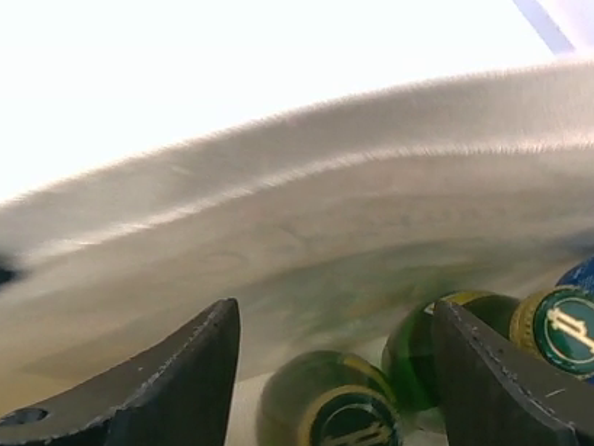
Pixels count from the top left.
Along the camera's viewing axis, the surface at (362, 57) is 397 millimetres out.
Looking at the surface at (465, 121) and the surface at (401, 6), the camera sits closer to the surface at (465, 121).
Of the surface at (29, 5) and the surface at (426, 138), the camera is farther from the surface at (29, 5).
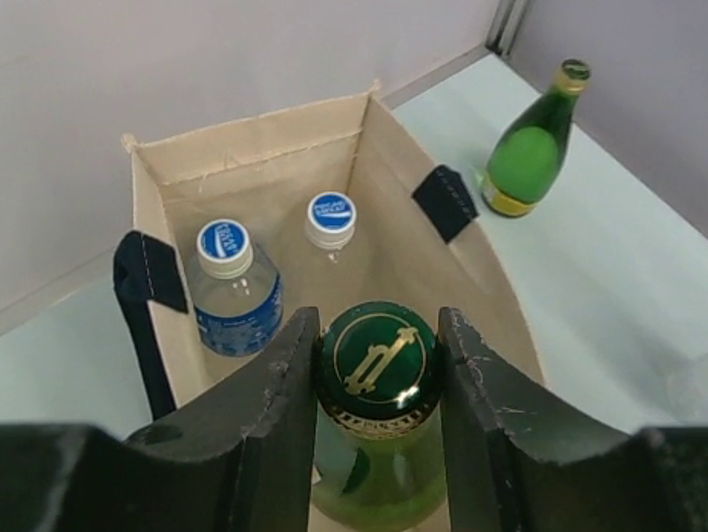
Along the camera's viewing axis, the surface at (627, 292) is 595 millimetres out.
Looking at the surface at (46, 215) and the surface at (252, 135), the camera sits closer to the surface at (252, 135).
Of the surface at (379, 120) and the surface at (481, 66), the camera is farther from the surface at (481, 66).
